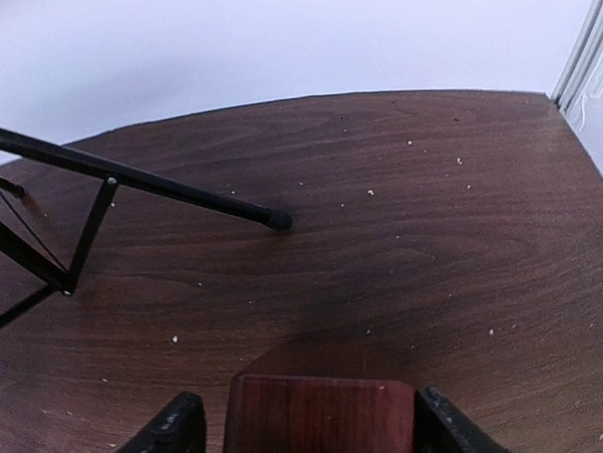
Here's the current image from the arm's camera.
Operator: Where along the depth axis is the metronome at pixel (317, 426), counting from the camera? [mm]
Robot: 64
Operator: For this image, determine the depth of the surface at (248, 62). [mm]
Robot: 372
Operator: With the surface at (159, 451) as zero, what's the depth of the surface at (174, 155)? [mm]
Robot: 317
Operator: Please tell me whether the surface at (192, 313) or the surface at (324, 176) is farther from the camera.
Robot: surface at (324, 176)
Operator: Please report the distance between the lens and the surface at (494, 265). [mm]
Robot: 276
